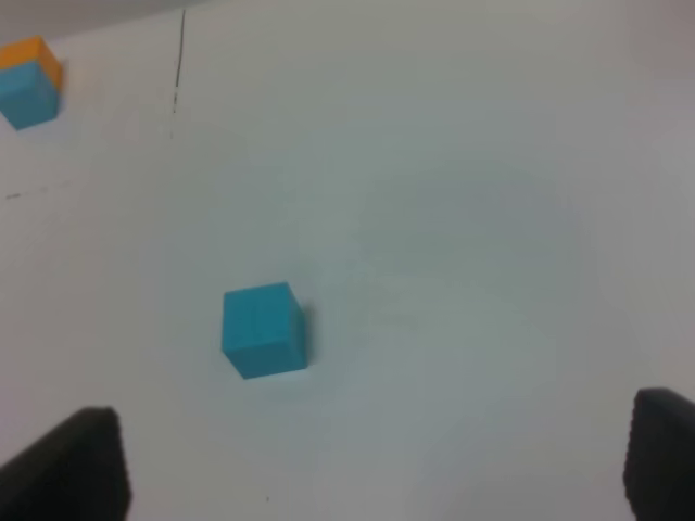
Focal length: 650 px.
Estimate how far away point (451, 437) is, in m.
0.375
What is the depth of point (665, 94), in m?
0.510
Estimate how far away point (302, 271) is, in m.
0.466
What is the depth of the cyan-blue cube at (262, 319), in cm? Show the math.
True span ≈ 5.6 cm
Opposite edges: (257, 286), (272, 374)
Span in the image = √((272 - 257)² + (374 - 286)²) = 89 px
Depth = focal length × true span / span in the image = 650 × 5.6 / 89 = 40.9 cm
